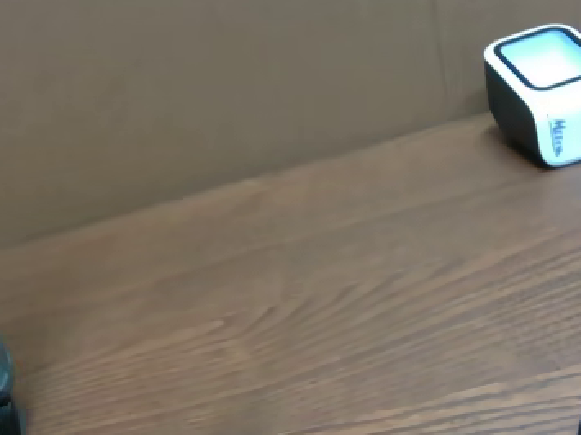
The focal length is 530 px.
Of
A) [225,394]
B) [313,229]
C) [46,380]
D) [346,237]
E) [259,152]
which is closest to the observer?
[225,394]

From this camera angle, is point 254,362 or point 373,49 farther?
point 373,49

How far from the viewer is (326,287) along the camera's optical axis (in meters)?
0.408

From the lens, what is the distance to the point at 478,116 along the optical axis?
0.600 metres

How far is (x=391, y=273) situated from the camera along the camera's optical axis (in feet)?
1.304

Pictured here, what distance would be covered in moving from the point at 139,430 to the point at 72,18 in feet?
1.420

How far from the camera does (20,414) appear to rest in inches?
14.86

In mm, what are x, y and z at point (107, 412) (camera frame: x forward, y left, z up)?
(354, 124, -132)

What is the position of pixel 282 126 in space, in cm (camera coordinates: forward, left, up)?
(61.3, 0.9, 10.4)

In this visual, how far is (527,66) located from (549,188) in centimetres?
11.9

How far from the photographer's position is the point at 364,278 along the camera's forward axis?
0.403 metres

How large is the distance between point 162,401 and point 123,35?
1.293 feet

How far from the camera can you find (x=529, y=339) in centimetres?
30.8

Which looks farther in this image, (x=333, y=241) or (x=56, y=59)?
(x=56, y=59)

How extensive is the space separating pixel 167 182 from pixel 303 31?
0.236 meters

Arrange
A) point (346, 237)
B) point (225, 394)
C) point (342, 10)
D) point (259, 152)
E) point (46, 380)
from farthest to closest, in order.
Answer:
point (259, 152) → point (342, 10) → point (346, 237) → point (46, 380) → point (225, 394)

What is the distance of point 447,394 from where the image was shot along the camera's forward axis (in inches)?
11.39

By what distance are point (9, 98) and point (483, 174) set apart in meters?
0.514

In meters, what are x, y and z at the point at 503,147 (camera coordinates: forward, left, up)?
(0.522, -0.209, 0.068)

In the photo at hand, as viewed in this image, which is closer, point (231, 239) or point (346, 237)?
point (346, 237)

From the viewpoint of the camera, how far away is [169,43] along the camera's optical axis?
571mm

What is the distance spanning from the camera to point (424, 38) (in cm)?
57.2

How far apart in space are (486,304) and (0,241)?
587 millimetres
